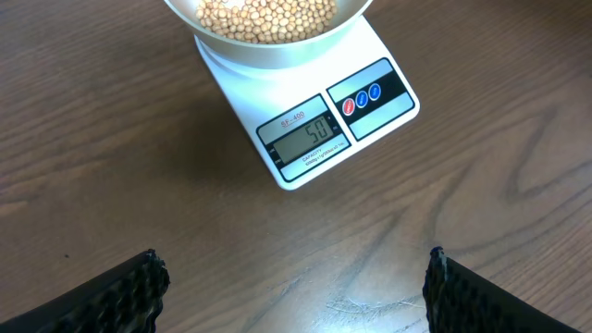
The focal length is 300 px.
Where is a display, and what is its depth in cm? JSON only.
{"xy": [315, 132], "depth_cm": 26.9}
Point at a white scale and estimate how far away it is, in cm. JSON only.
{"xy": [317, 107], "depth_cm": 27.1}
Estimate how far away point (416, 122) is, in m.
0.30
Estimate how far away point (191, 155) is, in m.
0.28
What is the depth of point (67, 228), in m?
0.26
